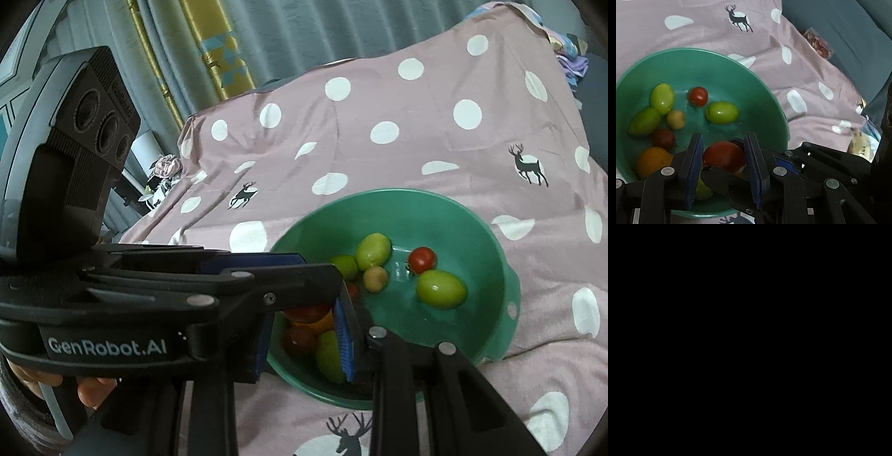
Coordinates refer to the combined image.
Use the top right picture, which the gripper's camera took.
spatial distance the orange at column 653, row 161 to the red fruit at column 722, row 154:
10 cm
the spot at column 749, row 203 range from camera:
9 cm
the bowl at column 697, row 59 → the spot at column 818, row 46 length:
46 cm
